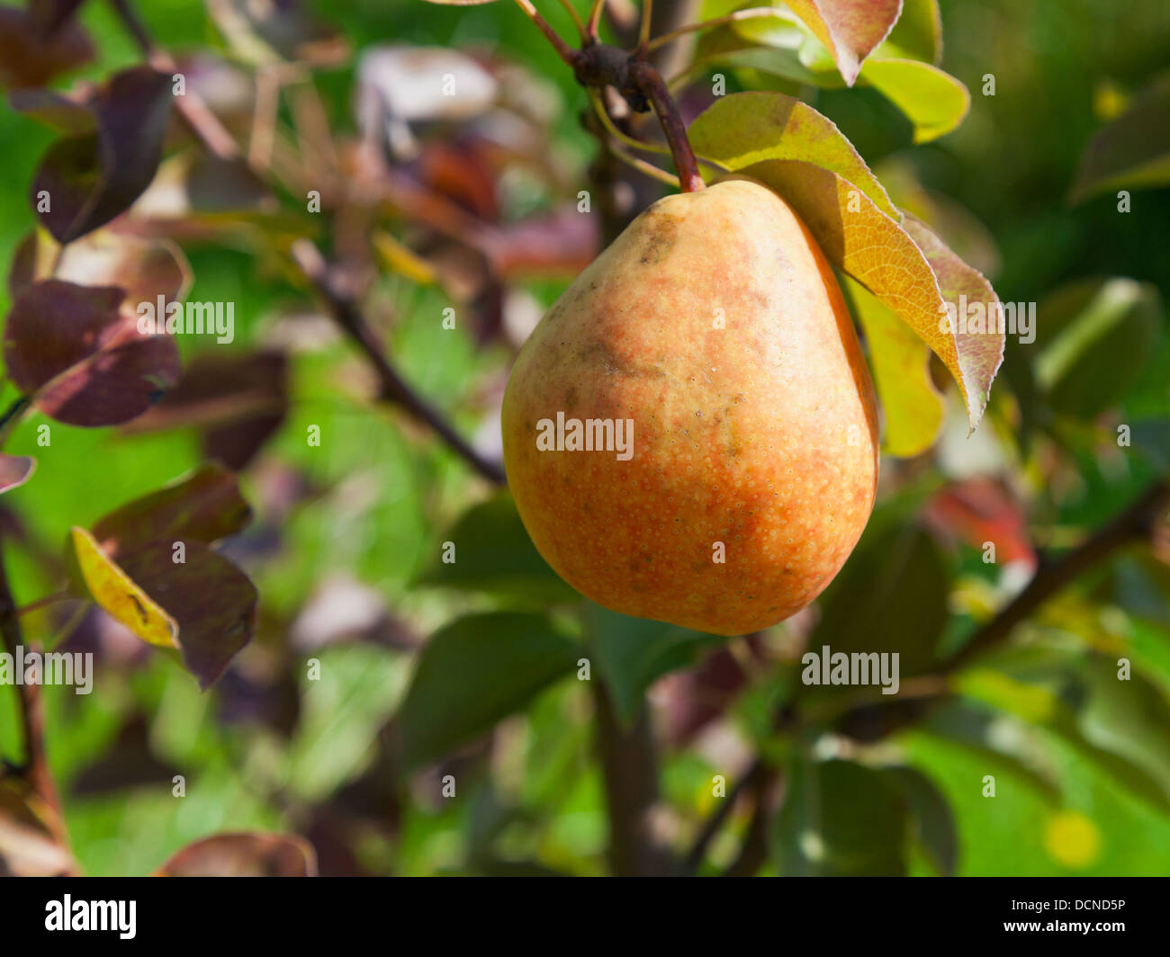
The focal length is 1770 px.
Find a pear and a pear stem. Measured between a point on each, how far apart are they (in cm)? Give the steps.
Pear: at (695, 416), depth ≈ 29.8 cm
Pear stem: at (670, 124), depth ≈ 31.7 cm
Gap across the image ≈ 5.3 cm
Depth gap = 31.7 - 29.8 = 1.9 cm
Straight-line distance = sqrt(gap across the image^2 + depth gap^2) = sqrt(5.3^2 + 1.9^2) = 5.6 cm
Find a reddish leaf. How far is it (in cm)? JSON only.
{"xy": [104, 264], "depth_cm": 39.6}
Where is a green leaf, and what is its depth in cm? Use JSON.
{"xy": [897, 269], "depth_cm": 30.3}
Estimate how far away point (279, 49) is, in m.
0.52
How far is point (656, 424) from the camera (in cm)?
30.0
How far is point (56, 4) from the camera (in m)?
0.48
